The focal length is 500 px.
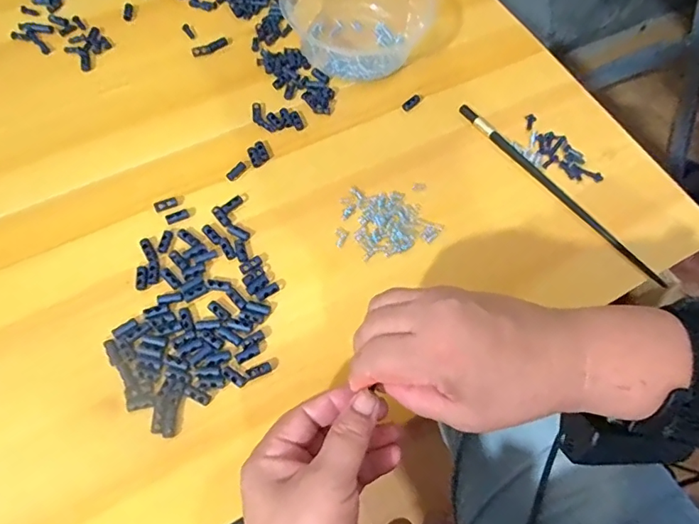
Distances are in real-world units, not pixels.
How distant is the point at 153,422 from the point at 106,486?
0.152 feet

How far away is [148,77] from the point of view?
1.554 feet

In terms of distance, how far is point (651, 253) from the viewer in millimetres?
417

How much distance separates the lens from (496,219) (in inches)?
16.86

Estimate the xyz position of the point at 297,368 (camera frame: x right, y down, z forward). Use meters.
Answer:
(-0.038, 0.079, 0.368)

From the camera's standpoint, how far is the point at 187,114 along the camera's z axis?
0.459 metres

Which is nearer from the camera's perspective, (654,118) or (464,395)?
(464,395)

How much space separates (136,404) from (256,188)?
19.3 cm

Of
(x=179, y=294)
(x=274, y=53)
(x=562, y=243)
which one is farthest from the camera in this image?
(x=274, y=53)

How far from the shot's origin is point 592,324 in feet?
0.843

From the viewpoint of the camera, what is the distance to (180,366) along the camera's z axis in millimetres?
357

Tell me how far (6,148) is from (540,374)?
45.3 centimetres

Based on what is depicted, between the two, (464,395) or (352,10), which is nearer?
(464,395)

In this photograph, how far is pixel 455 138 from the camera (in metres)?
0.464

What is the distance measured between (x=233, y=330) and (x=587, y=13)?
1052mm

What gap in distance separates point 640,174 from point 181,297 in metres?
0.413

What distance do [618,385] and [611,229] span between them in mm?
223

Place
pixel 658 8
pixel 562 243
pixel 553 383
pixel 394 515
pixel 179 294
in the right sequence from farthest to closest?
pixel 658 8 > pixel 394 515 > pixel 562 243 > pixel 179 294 > pixel 553 383

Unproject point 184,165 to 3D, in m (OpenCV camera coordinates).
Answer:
(-0.142, -0.084, 0.431)

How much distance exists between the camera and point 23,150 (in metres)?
0.429

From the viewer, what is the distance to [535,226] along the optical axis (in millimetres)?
426

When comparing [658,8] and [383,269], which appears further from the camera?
[658,8]

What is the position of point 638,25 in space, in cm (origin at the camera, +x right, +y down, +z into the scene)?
(64.9, -52.9, 112.0)
